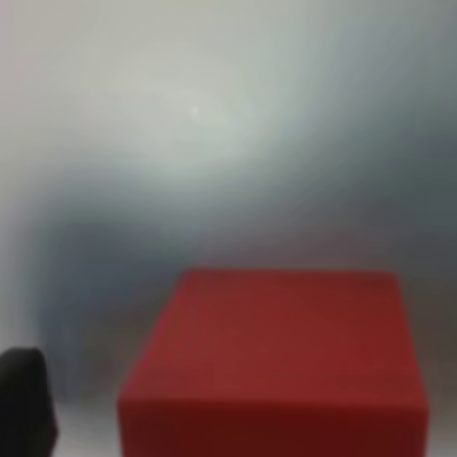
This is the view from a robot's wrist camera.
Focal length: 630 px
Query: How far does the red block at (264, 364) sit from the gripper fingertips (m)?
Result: about 0.033 m
